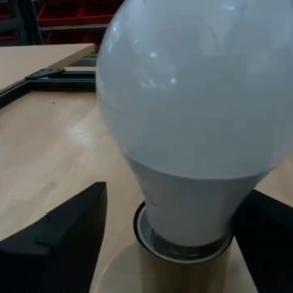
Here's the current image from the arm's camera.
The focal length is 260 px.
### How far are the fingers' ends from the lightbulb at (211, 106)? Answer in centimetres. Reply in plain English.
The separation between the fingertips and the lightbulb at (211, 106) measures 6.2 cm.

